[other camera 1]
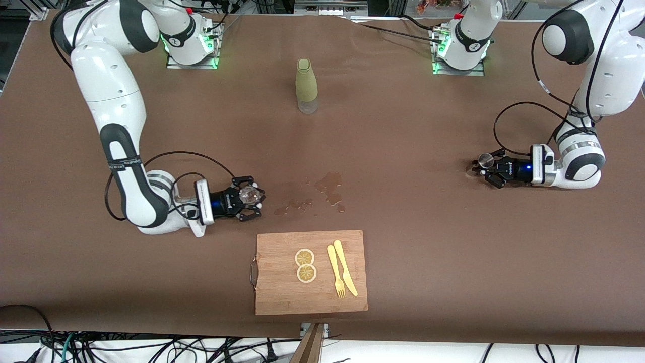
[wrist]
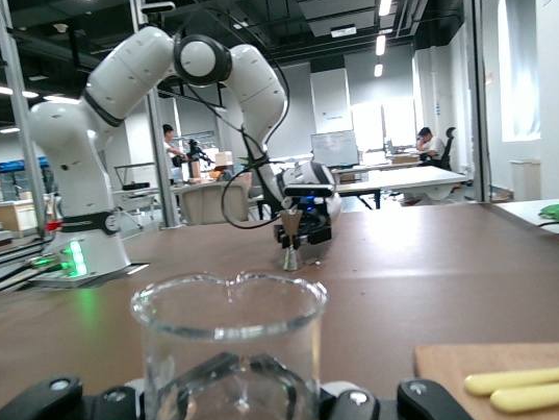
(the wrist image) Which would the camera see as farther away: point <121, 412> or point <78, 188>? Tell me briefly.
Farther: point <78, 188>
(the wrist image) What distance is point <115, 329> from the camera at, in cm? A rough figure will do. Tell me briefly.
Looks like 59cm.
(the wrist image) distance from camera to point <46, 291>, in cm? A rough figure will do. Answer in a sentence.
It's about 85cm away.
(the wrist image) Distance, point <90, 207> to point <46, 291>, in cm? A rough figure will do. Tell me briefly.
Somewhere around 20cm.
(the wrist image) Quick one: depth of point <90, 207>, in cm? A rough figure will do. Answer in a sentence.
I'd say 89cm.
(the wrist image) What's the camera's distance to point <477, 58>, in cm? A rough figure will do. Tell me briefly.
About 124cm.
